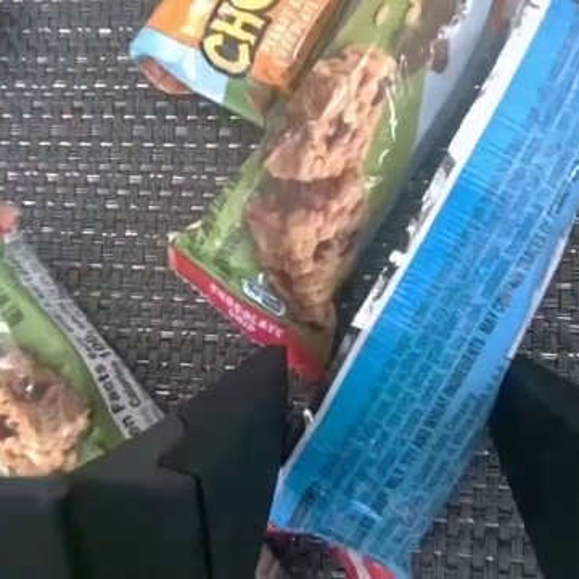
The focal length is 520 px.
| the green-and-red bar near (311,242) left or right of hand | left |
